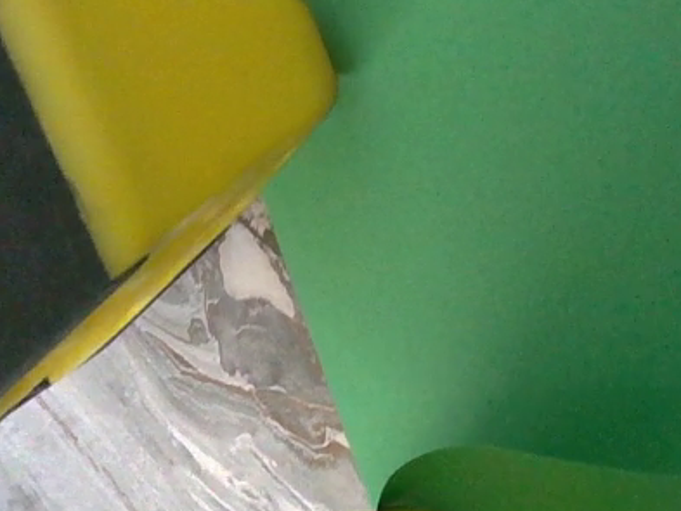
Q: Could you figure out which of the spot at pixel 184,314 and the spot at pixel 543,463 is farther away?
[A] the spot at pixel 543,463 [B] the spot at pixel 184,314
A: B
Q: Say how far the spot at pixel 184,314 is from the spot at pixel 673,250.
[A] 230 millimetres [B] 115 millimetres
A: B
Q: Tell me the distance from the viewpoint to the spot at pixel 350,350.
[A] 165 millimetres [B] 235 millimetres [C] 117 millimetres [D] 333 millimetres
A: C
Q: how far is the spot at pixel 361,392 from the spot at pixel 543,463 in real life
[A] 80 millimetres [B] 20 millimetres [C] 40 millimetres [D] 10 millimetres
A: C
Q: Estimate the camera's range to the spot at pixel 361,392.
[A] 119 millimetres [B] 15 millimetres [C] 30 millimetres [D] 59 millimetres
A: A
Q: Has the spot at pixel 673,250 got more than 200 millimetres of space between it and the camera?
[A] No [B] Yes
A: A
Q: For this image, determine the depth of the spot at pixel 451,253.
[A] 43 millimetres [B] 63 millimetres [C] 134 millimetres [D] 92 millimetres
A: D
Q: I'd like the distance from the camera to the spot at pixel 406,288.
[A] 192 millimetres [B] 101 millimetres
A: B
